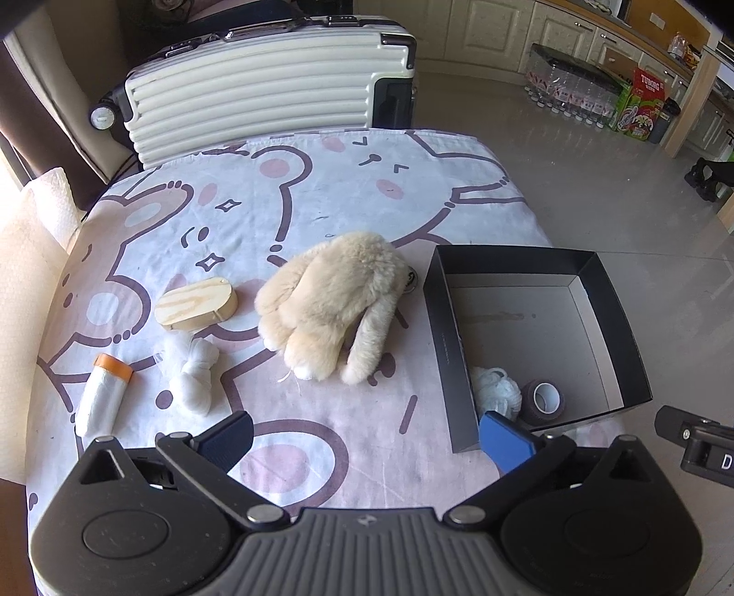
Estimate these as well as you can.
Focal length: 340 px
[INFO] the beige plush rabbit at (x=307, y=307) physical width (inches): 5.6
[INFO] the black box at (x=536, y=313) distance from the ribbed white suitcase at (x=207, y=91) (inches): 22.0
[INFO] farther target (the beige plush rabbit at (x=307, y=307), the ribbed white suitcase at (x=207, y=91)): ribbed white suitcase
